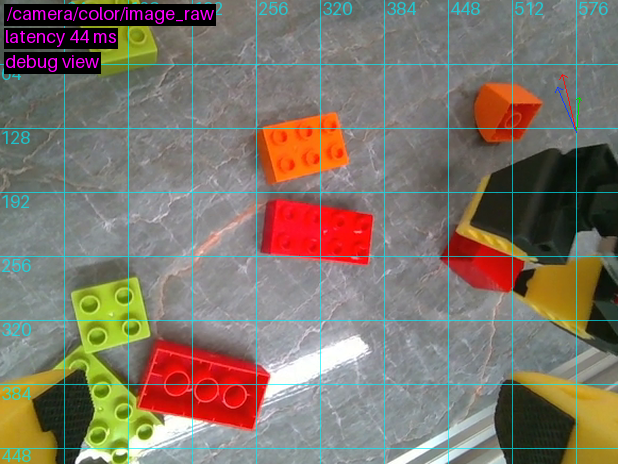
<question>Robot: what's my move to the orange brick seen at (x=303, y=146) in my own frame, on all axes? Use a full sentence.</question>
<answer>In the tool frame, the orange brick seen at (x=303, y=146) is offset from the fingertips by 0.5 centimeters right, 1.3 centimeters up and 17.2 centimeters forward.</answer>
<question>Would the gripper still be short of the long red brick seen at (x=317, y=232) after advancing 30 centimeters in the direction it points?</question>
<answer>No.</answer>
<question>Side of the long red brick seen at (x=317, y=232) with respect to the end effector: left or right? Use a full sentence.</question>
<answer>Measured against the claw, the long red brick seen at (x=317, y=232) lies right.</answer>
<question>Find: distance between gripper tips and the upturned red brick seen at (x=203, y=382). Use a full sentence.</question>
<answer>From the fingertips, the distance to the upturned red brick seen at (x=203, y=382) comes to 14.3 centimeters.</answer>
